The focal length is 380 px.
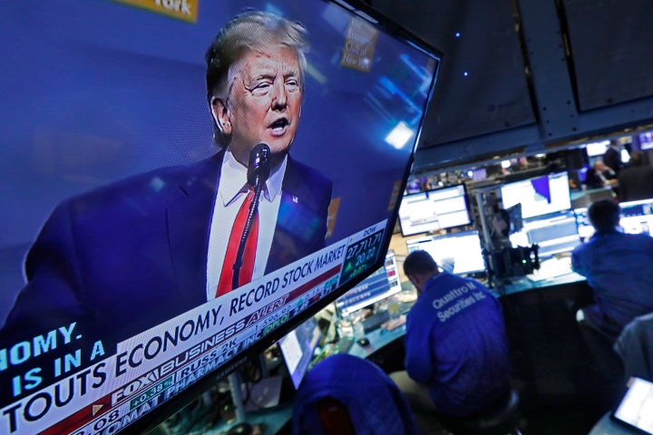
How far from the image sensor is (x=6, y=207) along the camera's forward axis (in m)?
0.49

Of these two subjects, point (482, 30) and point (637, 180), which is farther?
point (637, 180)

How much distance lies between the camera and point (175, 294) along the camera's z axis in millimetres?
782

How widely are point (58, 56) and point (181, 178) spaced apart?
0.89 ft

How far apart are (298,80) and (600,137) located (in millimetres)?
2599

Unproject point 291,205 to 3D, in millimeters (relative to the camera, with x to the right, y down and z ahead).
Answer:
(-97, -34, 1056)

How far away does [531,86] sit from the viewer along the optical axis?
2.34 metres

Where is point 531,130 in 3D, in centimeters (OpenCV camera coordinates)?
(129, -55, 240)

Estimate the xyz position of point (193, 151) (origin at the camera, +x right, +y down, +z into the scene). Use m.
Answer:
(-0.25, -0.13, 0.73)

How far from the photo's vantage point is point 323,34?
94 cm

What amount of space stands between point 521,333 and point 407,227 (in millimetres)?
1303

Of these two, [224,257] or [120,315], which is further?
[224,257]

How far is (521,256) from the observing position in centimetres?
305

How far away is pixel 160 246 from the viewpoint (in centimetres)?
72

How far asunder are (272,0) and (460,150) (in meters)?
2.00

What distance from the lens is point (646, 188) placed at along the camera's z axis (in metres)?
4.56

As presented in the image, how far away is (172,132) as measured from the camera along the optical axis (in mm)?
676

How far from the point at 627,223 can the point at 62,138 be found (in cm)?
369

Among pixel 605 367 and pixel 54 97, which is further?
pixel 605 367

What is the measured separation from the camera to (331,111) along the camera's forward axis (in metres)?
1.07

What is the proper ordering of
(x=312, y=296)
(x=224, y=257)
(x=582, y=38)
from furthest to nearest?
1. (x=582, y=38)
2. (x=312, y=296)
3. (x=224, y=257)

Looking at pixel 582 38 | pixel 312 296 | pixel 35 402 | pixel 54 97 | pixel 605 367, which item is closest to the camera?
pixel 54 97

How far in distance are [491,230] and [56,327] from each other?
3.16m
